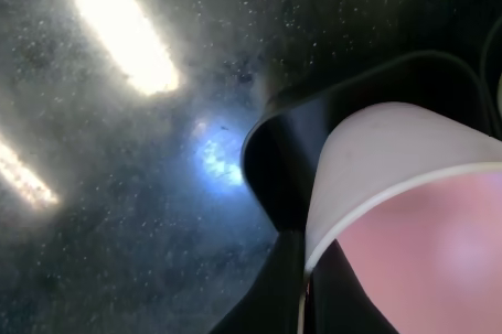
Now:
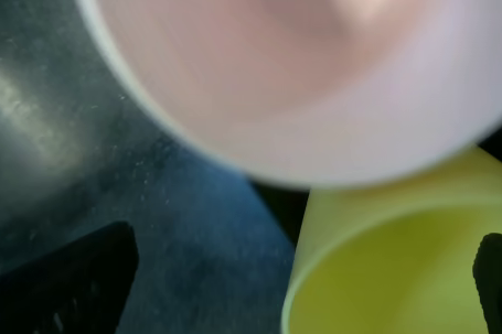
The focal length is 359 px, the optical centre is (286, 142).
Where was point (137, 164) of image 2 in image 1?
[196, 276]
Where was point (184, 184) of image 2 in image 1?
[234, 291]
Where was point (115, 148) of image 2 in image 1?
[178, 264]
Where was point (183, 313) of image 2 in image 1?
out of view
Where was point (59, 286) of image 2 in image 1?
on the gripper
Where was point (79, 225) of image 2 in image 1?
[135, 322]
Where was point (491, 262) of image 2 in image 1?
on the gripper
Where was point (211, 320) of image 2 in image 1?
out of view
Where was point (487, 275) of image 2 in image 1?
on the gripper
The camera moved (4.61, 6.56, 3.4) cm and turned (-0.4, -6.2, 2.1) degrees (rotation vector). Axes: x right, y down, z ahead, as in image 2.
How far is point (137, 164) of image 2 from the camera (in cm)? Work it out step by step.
In image 1: (196, 276)
Lens distortion: small
With the camera's turn undone = (196, 276) rotated by (0.4, 6.2, -2.1) degrees = (241, 273)
Parallax in y = 273 - 164 = 109 px
Pixels from centre = 273 - 142 = 131 px
Depth = (focal length * move down - pixels from centre * move ahead) / parallax = (359 * 6.56 - 131 * 3.4) / 109 = (2355.04 - 445.4) / 109 = 1909.64 / 109 = 17.5 cm
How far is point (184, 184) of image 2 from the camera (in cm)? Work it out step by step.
In image 1: (234, 291)
Lens distortion: small
With the camera's turn undone = (234, 291) rotated by (0.4, 6.2, -2.1) degrees = (279, 288)
Parallax in y = 288 - 184 = 104 px
Pixels from centre = 288 - 142 = 146 px
Depth = (focal length * move down - pixels from centre * move ahead) / parallax = (359 * 6.56 - 146 * 3.4) / 104 = (2355.04 - 496.4) / 104 = 1858.64 / 104 = 17.9 cm
